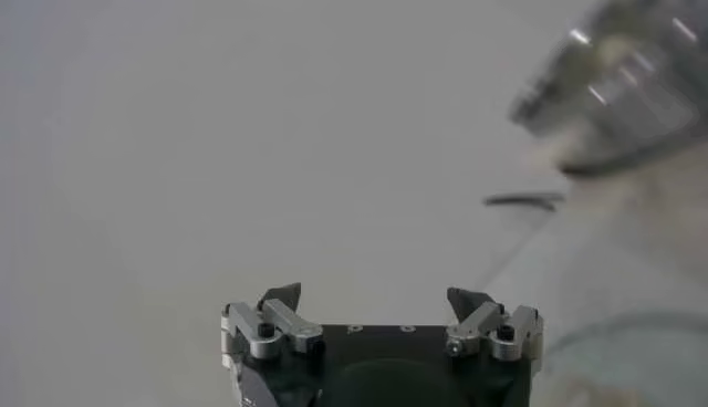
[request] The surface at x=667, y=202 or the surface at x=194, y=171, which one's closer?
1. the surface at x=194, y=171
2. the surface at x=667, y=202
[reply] 2. the surface at x=667, y=202
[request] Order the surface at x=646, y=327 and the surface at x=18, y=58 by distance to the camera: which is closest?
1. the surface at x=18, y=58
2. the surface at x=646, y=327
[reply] 2. the surface at x=646, y=327
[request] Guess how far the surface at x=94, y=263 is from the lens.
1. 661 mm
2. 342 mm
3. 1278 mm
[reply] 1. 661 mm
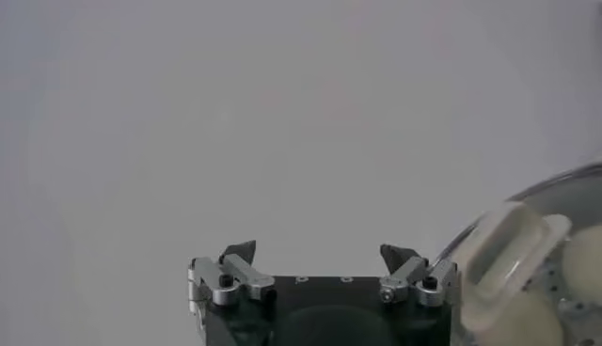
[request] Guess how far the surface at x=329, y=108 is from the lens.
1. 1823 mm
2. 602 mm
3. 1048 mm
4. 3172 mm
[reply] 2. 602 mm
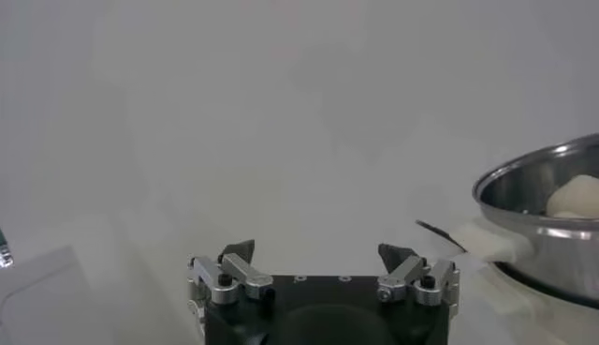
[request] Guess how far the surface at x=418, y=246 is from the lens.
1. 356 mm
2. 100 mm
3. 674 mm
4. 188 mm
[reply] 3. 674 mm
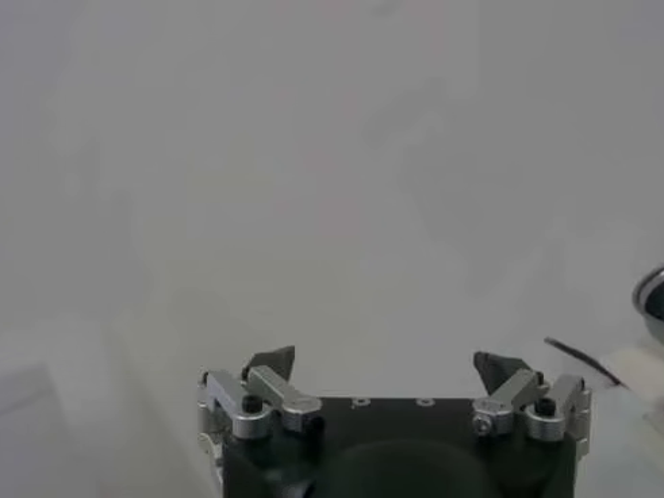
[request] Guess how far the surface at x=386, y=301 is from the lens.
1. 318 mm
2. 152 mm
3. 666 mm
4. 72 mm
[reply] 3. 666 mm
